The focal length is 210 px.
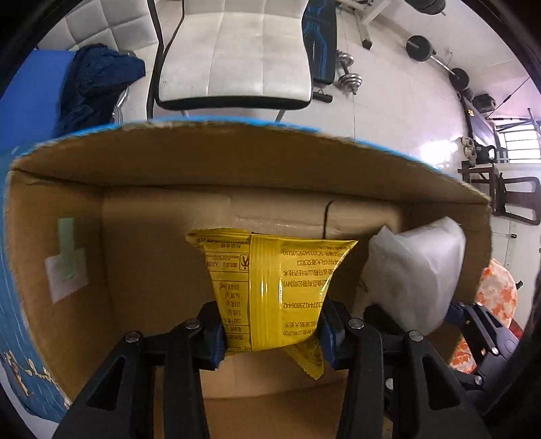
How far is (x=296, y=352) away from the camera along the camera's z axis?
91mm

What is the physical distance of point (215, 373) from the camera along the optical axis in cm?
17.5

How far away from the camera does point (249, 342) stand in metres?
0.08

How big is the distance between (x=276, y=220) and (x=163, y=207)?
92 millimetres

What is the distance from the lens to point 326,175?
4.33 inches

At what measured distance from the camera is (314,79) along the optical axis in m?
0.80

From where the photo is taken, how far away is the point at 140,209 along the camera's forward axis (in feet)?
0.47

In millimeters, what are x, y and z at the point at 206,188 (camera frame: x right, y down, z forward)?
(-50, -32, 153)

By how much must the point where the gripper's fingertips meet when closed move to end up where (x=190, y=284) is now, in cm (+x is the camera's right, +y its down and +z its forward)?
(-6.8, 1.2, 2.9)

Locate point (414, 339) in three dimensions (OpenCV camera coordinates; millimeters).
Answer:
(56, 43, 59)

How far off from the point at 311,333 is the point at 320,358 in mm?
18

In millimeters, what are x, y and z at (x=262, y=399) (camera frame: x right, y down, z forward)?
(-11, 202, 184)

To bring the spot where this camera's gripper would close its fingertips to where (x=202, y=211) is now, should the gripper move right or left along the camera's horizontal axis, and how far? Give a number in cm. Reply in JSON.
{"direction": "left", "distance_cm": 5.4}

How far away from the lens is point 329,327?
0.244 feet

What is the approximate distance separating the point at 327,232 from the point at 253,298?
0.386ft

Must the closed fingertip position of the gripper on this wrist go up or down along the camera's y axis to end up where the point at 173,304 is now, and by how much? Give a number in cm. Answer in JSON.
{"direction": "down", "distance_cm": 3.0}

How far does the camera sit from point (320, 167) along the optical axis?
96 millimetres

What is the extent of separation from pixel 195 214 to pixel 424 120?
1.73 meters

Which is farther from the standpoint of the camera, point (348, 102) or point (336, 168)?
point (348, 102)

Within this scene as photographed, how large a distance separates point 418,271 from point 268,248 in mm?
107

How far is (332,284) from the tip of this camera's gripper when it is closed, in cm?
8.3

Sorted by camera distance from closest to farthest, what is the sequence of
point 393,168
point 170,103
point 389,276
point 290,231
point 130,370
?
point 130,370
point 393,168
point 389,276
point 290,231
point 170,103

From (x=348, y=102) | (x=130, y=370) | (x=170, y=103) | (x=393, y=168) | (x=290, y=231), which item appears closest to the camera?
(x=130, y=370)

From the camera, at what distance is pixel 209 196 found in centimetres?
15.4

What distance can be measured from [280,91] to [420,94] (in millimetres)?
1494

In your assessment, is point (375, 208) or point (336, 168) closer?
point (336, 168)

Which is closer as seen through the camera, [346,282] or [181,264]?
[181,264]
